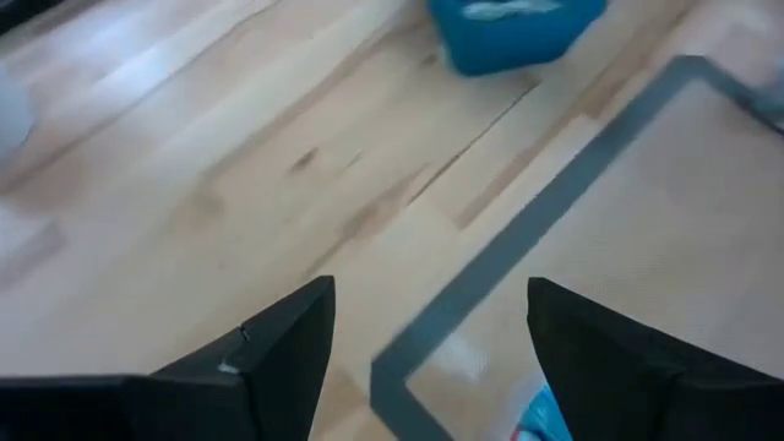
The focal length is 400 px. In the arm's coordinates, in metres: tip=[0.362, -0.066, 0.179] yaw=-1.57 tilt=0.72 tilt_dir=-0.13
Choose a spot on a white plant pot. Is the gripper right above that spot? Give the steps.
White plant pot: at (12, 129)
Spot straight below the gripper: (381, 343)
Offset right in the image ≈ -0.286 m
Offset up in the image ≈ 0.155 m
Image right, in the arm's axes = (cos(yaw), sin(yaw)) = (cos(-1.57), sin(-1.57)) = (0.001, -1.000)
Image up, in the arm's axes = (-sin(yaw), cos(yaw)) = (1.000, 0.001)
Move = offset right * image right + offset up * image up = -0.286 * (0.001, -1.000) + 0.155 * (1.000, 0.001) = (0.155, 0.286) m
Target = tip + move = (0.362, -0.066) + (0.155, 0.286) = (0.517, 0.220) m
Distance to move = sqrt(0.155^2 + 0.286^2) = 0.325 m
Lined up (within 0.02 m)? 0.325 >= 0.02, so no
